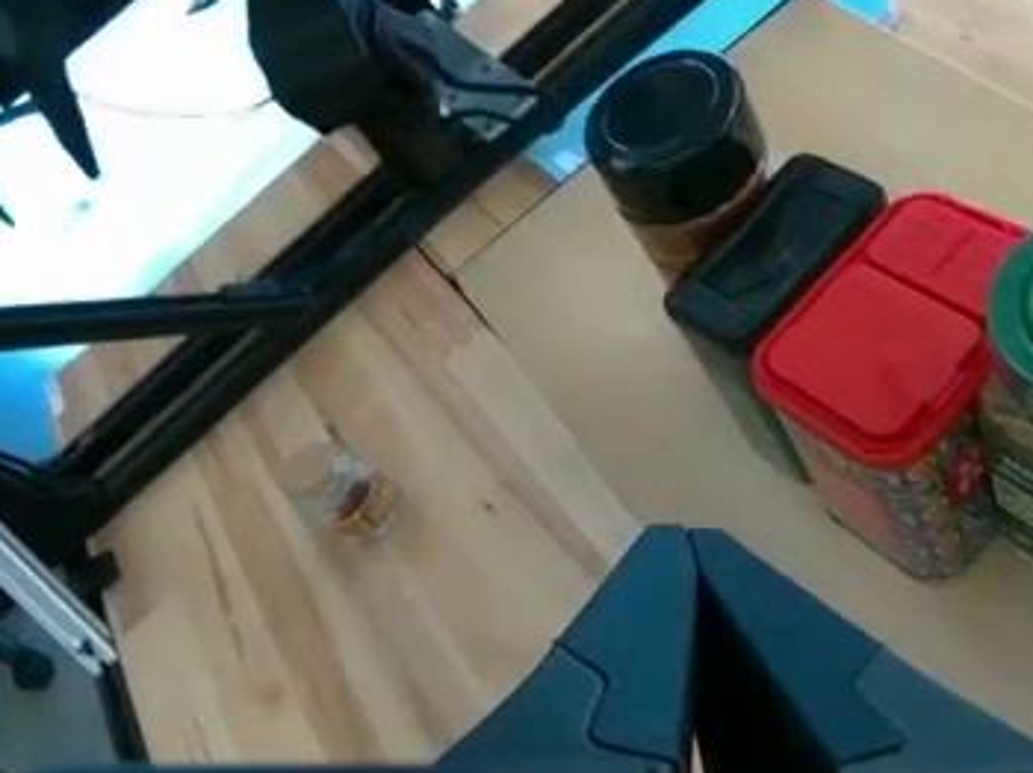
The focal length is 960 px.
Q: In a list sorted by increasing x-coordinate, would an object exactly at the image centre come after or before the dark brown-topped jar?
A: before
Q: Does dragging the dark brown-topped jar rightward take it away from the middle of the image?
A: yes
